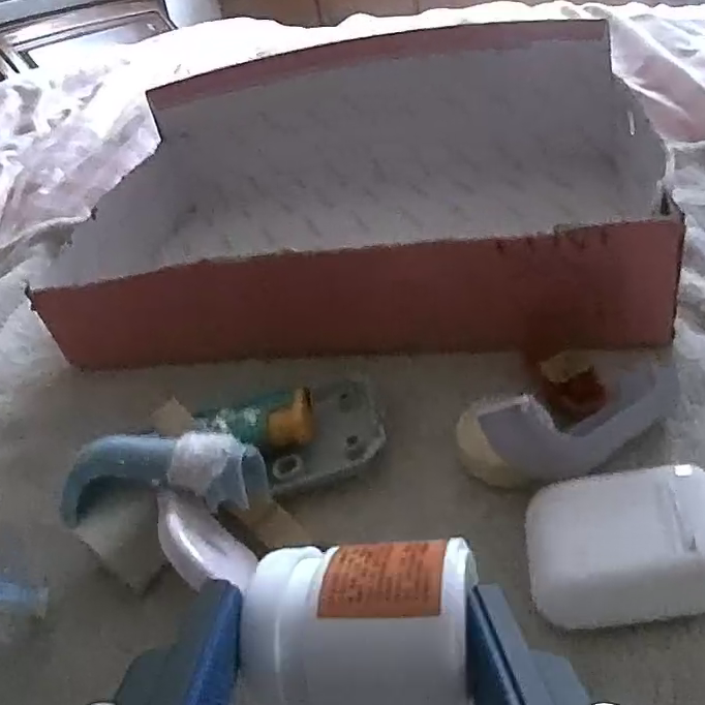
If the grey tape dispenser at (542, 439)'s image x-coordinate (increasing rightward) were mistakenly reported using the orange label at (385, 581)'s, would the value be too small or too large? Too small
If my eyes are on the grey tape dispenser at (542, 439) and I'm where the camera is, should I glance left or right to spot the orange label at (385, 581)? Left
